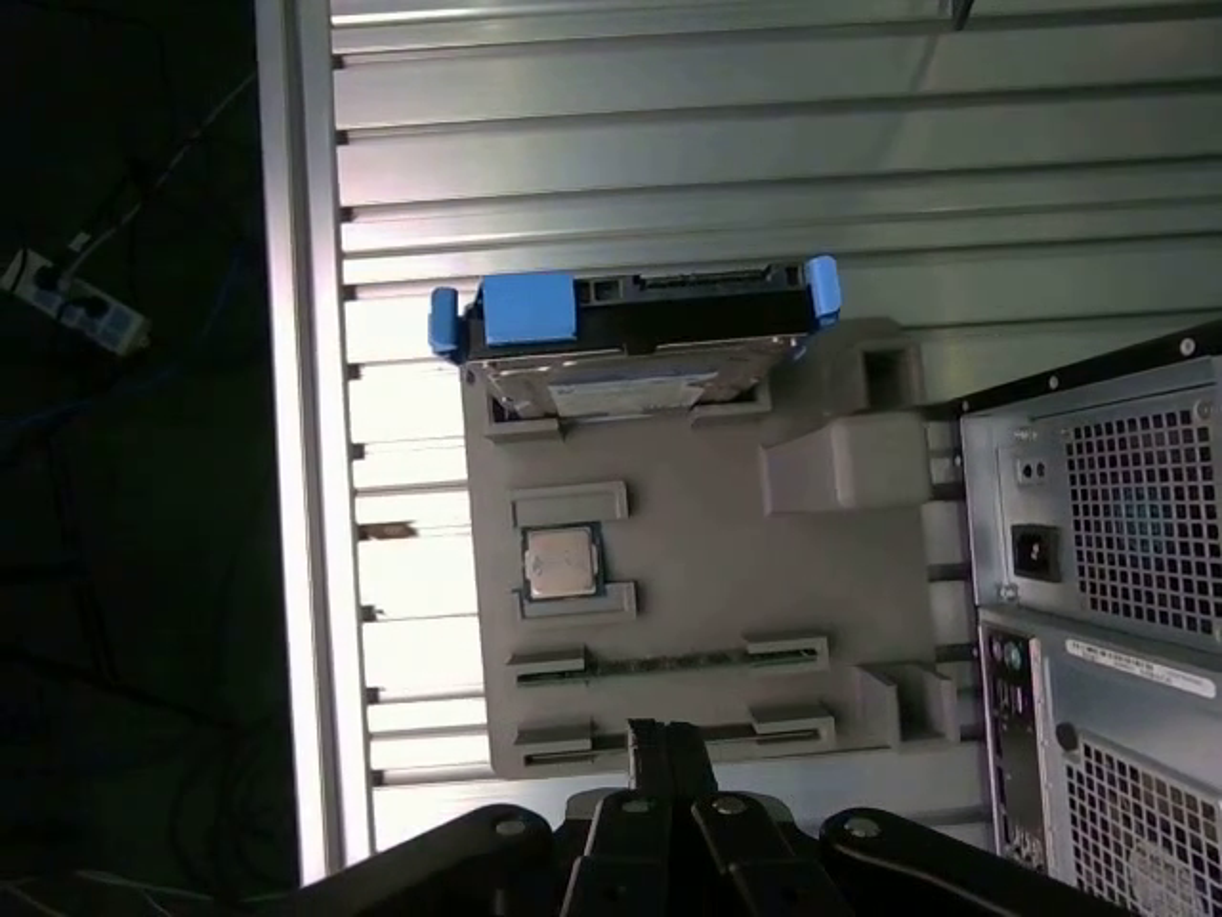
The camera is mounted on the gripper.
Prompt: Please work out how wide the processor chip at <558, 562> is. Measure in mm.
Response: Around 35mm across.

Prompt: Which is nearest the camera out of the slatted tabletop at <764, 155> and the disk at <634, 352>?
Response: The disk is closer.

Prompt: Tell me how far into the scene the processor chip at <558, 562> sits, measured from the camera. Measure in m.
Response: Looks like 0.355m.

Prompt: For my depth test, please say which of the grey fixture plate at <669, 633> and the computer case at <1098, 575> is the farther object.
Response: It's the grey fixture plate.

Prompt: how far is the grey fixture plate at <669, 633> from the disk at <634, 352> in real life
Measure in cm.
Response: Looks like 18.3cm.

